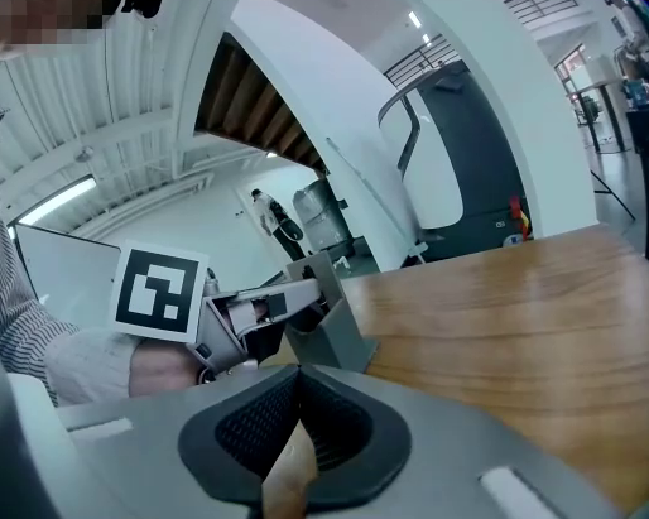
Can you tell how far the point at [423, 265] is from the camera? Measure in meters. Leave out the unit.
0.415

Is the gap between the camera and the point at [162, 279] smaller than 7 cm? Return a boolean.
false

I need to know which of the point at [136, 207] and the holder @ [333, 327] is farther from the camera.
point at [136, 207]

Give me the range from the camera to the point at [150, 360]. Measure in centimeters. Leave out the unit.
9.5

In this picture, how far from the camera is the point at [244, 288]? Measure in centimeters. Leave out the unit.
330.1

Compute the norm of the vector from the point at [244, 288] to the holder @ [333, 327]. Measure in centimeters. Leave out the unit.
346.7

